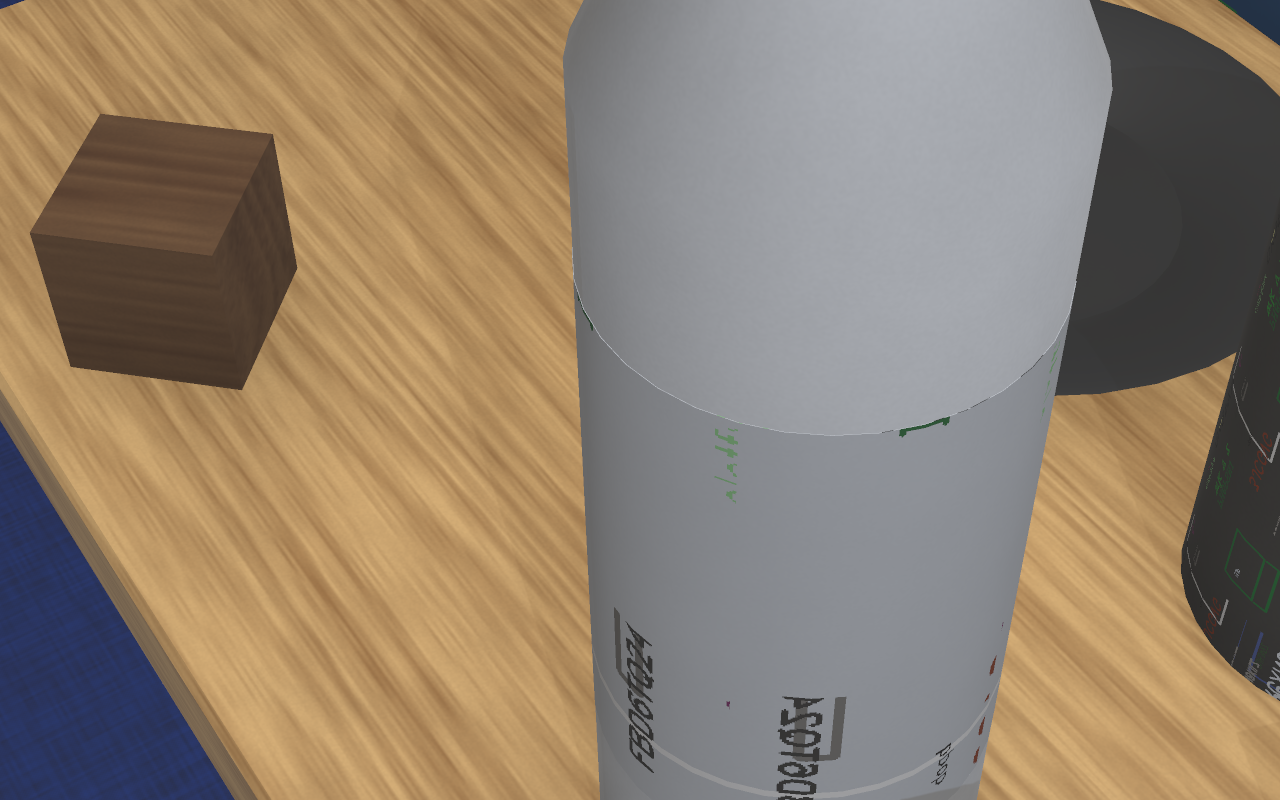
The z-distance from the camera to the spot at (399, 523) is 473 mm.
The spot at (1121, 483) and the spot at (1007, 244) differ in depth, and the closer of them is the spot at (1007, 244).
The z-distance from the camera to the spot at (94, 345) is 502 mm.
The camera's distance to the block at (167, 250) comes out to 472 mm.
